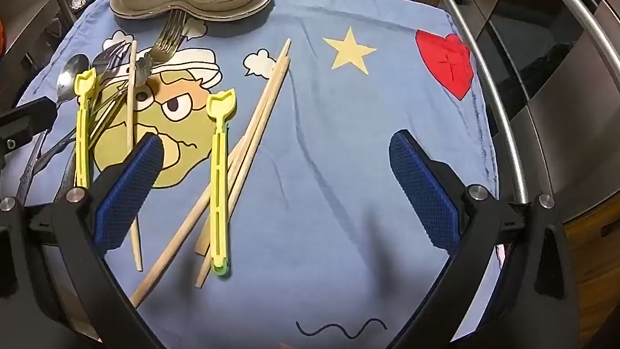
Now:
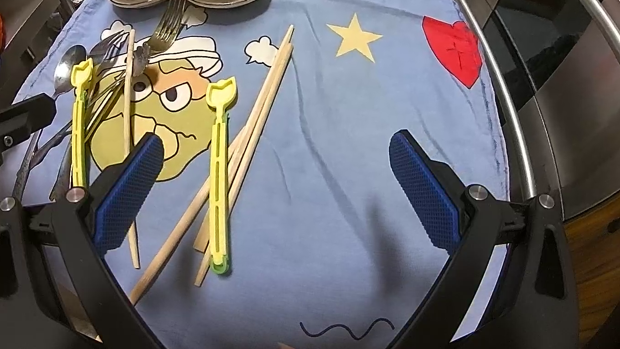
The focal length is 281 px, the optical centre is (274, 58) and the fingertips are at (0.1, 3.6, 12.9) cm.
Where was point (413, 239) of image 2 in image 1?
[407, 242]
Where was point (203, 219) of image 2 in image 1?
[204, 224]
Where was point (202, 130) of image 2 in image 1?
[203, 139]
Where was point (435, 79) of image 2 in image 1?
[428, 89]
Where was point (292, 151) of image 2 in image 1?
[289, 159]
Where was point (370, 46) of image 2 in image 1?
[365, 59]
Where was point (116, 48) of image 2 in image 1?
[118, 58]
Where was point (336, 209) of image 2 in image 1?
[331, 215]
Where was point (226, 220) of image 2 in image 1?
[226, 224]
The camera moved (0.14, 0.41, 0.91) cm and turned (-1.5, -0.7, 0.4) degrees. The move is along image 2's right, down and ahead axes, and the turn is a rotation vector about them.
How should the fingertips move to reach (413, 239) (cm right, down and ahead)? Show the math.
Same point in image 1: (407, 242)
Lens distortion: too large to triangulate
Estimated depth ≈ 13.2 cm
Right of the camera ≈ 8.7 cm
Down from the camera ≈ 11.3 cm
Offset = (right, down, depth) - fingertips = (8.7, 11.3, 13.2) - (0.1, 3.6, 12.9) = (8.6, 7.7, 0.3) cm
Between the fingers? no
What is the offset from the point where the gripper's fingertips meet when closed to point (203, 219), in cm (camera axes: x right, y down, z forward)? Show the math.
Same point in image 1: (204, 224)
Lens distortion: too large to triangulate
Estimated depth ≈ 14.7 cm
Right of the camera ≈ -4.3 cm
Down from the camera ≈ 9.9 cm
Offset = (right, down, depth) - fingertips = (-4.3, 9.9, 14.7) - (0.1, 3.6, 12.9) = (-4.4, 6.3, 1.8) cm
Between the fingers? no
